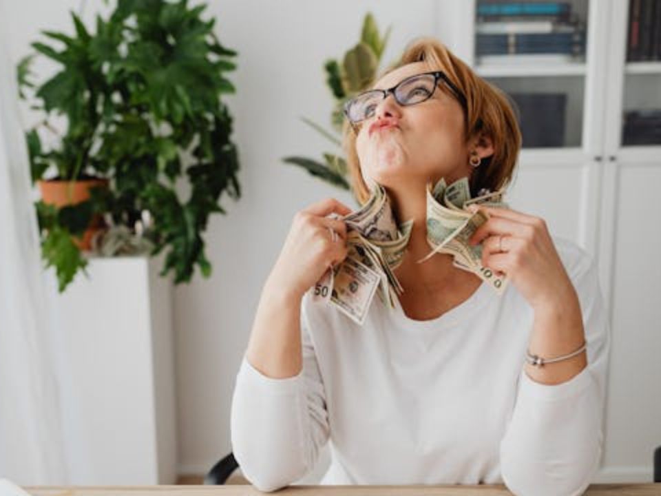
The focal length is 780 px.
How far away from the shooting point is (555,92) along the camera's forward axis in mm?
2806

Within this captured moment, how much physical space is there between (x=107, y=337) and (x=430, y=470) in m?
1.64

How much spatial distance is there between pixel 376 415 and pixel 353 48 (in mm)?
1642

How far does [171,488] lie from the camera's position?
50.4 inches

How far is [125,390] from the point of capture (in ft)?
9.14

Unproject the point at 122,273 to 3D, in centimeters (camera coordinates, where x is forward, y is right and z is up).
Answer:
(269, -72, -9)

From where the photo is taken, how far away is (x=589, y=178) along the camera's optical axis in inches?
110

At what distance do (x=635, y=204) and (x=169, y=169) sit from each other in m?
1.65

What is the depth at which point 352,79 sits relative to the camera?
2708 millimetres

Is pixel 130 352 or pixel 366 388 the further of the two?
pixel 130 352

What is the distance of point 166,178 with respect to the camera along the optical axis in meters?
2.89

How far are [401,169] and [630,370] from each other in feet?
6.59

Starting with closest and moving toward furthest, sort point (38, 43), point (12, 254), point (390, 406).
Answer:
point (390, 406) < point (12, 254) < point (38, 43)

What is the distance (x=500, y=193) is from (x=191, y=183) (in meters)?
1.70

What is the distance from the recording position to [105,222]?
9.27 feet

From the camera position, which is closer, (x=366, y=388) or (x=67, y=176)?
(x=366, y=388)

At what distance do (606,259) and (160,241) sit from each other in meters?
1.60

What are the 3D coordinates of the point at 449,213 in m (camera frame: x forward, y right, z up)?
(1.25, 0.19, 0.05)

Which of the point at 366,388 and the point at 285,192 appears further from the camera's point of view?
the point at 285,192

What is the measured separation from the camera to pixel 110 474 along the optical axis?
2843mm

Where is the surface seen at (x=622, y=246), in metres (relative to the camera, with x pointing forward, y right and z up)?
(2.86, 1.04, 0.01)

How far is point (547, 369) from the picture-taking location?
1224mm

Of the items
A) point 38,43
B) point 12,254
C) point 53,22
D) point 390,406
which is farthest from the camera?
point 53,22
